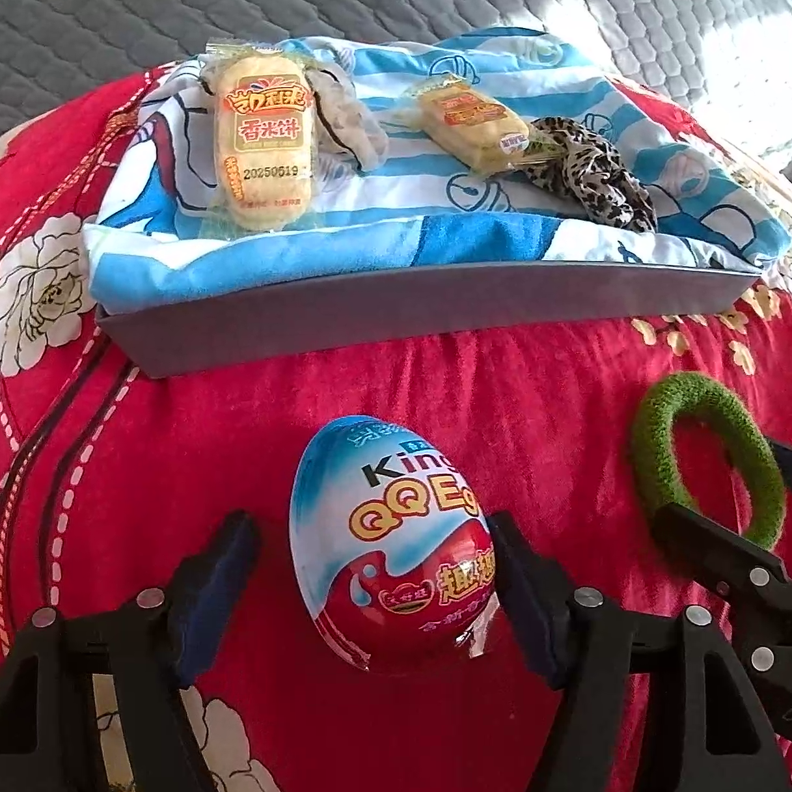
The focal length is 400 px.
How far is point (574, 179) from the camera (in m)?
0.140
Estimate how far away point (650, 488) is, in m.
0.115
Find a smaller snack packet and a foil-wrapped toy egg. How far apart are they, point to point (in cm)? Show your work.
Smaller snack packet: at (478, 127), depth ≈ 15.8 cm
Foil-wrapped toy egg: at (390, 543), depth ≈ 8.0 cm
Offset across the image ≈ 17.5 cm
Depth offset = 15.8 − 8.0 = 7.8 cm
Distance = √(offset across the image² + depth offset²) = √(17.5² + 7.8²) = 19.2 cm
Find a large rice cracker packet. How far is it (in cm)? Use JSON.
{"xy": [259, 154], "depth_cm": 12.2}
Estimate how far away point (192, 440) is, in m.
0.123
